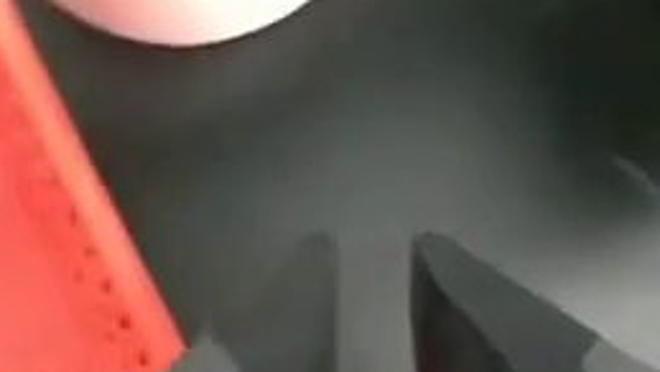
Seen from the camera, point (536, 164) lies at a depth of 224 millimetres.
Seen from the camera, of point (533, 327) and point (615, 16) the further one is point (615, 16).
From the lens, point (54, 54) is about 206 millimetres away.
